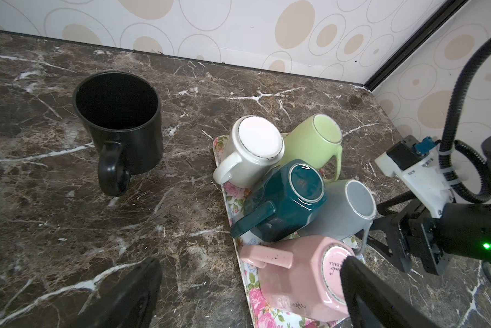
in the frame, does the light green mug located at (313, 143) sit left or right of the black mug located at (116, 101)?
right
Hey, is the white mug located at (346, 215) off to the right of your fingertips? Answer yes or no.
Yes
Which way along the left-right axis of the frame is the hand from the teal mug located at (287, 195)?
left
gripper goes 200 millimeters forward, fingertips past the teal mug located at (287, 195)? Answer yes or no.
Yes
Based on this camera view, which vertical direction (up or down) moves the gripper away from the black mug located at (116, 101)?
down
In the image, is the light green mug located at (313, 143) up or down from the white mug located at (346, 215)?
up
